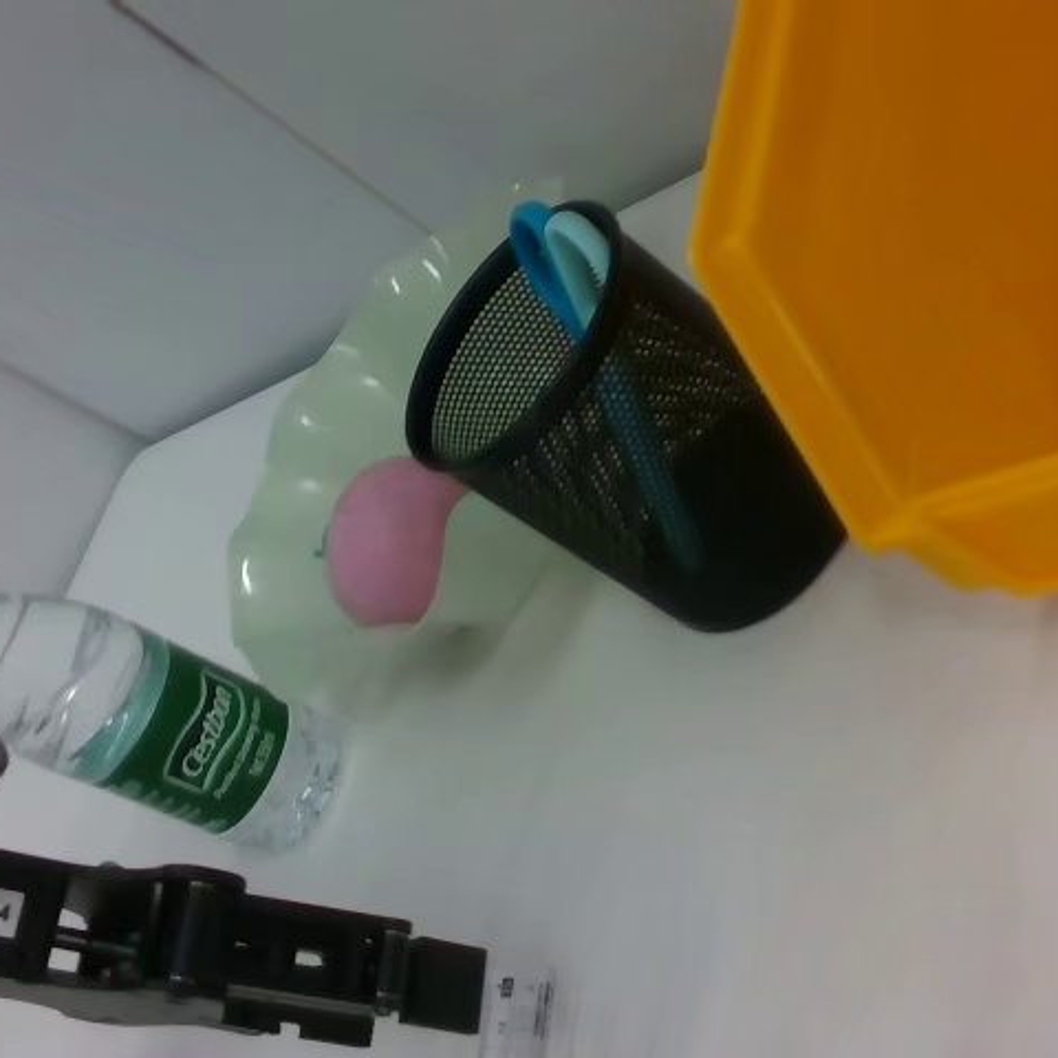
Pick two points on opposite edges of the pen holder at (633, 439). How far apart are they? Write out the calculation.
True size ≈ 12.8 cm
Edges: (456, 300), (842, 538)
Apparent size = √((842 - 456)² + (538 - 300)²) = 453 px
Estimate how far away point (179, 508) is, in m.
0.831
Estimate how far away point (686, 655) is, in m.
0.395
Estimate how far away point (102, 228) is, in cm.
71.9
